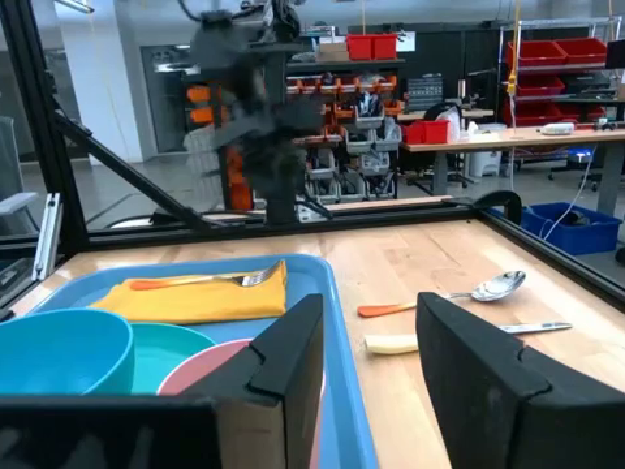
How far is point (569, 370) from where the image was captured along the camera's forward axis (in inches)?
2.52

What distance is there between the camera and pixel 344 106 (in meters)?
2.20

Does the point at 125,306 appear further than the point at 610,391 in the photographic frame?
Yes

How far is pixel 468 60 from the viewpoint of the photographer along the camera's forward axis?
3.68m

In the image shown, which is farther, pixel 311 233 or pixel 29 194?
pixel 29 194

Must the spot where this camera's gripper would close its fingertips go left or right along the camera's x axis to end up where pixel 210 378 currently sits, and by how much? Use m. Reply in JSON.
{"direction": "left", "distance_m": 0.030}

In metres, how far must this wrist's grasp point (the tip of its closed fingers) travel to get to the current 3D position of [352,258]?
0.55

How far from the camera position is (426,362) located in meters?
0.10

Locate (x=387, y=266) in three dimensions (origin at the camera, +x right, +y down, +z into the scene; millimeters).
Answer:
(109, 46, 610)

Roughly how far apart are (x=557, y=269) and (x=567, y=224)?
2524 millimetres

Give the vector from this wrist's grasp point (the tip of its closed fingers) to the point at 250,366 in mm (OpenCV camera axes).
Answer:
(-24, 2, -42)

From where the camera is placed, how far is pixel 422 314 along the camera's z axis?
9.9cm

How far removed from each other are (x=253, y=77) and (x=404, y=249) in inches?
13.75

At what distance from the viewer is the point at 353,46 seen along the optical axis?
2.17m

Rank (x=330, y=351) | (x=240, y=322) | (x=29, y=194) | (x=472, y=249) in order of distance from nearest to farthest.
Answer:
(x=330, y=351), (x=240, y=322), (x=472, y=249), (x=29, y=194)

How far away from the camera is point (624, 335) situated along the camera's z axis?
1.326ft

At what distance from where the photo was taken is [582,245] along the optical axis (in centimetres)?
253.7

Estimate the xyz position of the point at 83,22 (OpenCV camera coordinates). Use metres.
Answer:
(-2.339, -2.169, 4.372)

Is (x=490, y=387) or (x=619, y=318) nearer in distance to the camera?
(x=490, y=387)

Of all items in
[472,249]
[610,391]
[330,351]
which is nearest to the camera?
[610,391]

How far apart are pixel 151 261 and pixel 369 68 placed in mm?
1821

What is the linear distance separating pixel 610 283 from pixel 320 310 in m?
0.53

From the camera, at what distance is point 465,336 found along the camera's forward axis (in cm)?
7.7

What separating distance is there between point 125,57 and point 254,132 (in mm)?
4856

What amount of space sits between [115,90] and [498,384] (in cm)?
525.5

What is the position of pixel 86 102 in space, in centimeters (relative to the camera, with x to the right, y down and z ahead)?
(-240.5, -141.0, 455.5)

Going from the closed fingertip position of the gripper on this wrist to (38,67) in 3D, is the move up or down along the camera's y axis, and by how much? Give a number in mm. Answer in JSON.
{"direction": "up", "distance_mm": 266}
